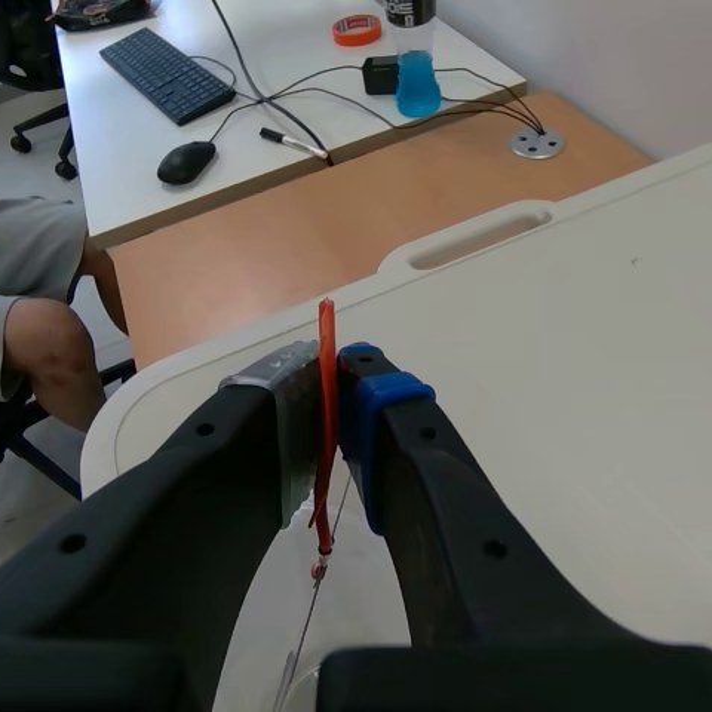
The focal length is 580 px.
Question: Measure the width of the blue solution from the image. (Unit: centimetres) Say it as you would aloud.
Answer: six centimetres

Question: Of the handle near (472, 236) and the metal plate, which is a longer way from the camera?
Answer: the metal plate

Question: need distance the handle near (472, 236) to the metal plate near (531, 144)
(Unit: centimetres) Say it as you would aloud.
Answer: forty-eight centimetres

